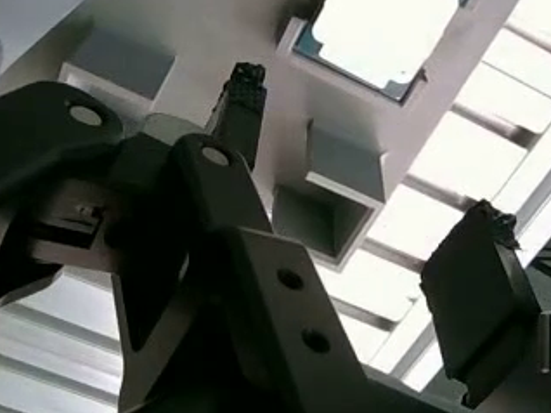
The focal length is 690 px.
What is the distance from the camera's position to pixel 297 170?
302 millimetres

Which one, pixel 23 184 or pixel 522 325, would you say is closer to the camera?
pixel 23 184

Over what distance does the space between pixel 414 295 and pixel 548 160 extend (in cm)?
9.4

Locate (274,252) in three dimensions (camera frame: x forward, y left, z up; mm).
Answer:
(91, 0, -6)

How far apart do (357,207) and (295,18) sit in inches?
3.04

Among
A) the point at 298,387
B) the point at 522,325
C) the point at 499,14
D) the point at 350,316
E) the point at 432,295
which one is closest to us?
the point at 298,387

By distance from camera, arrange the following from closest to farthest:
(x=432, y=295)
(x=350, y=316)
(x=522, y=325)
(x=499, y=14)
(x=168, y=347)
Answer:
(x=168, y=347) → (x=522, y=325) → (x=432, y=295) → (x=499, y=14) → (x=350, y=316)

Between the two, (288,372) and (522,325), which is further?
(522,325)

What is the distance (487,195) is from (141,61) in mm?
162

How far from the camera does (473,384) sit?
0.413 ft

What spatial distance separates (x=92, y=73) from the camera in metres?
0.242

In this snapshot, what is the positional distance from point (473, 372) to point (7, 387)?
1.091ft

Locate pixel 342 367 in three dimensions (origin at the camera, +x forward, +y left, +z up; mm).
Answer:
(77, -8, -18)

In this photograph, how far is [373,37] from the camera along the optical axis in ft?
0.825

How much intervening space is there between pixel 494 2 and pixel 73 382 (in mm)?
294

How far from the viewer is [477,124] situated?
0.956 feet

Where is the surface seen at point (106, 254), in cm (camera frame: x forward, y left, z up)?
(10.7, 2.6, -0.7)

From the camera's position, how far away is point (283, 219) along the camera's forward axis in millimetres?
287

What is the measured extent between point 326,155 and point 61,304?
0.560 ft

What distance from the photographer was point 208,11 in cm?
26.6

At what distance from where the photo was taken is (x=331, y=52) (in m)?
0.256

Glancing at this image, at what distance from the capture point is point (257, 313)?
3.15 inches

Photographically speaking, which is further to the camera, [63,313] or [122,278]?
[63,313]
